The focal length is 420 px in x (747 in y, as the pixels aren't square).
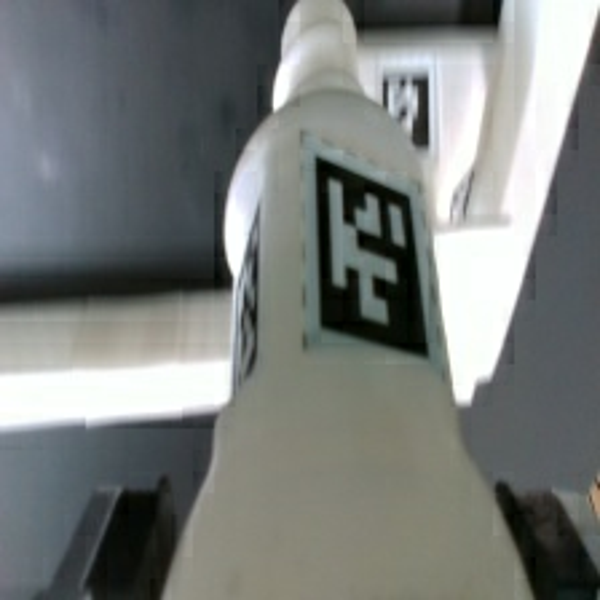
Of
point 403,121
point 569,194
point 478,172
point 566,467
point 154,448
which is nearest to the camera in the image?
point 403,121

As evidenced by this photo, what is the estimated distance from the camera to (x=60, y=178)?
0.199 metres

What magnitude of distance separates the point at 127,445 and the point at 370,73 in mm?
211

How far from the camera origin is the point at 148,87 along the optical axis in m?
0.184

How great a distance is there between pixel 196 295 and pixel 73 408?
70 mm

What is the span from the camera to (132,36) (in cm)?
17.5

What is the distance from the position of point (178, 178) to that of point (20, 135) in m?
0.068

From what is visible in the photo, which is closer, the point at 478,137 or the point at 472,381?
the point at 478,137

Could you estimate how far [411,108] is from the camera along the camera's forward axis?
0.175 meters

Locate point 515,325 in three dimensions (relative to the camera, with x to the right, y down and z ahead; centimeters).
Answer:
(13.1, 1.1, 26.3)

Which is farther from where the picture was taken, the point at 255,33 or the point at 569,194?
the point at 569,194

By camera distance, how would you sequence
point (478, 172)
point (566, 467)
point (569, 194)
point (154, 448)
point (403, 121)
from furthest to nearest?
1. point (566, 467)
2. point (154, 448)
3. point (569, 194)
4. point (478, 172)
5. point (403, 121)

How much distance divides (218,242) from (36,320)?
0.328 feet

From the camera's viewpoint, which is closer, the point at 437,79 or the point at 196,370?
the point at 437,79

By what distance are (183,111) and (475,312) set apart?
0.150 meters

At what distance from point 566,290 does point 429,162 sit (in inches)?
5.06

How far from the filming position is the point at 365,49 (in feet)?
0.562

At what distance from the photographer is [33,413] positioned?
219 millimetres

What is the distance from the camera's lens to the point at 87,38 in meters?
0.174

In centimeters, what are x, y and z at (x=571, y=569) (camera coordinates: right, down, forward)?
(5.0, 2.9, 7.9)

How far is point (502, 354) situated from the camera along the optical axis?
10.76 inches

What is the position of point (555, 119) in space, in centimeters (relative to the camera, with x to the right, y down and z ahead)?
(10.1, -4.0, 17.1)

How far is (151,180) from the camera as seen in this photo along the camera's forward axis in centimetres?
20.3
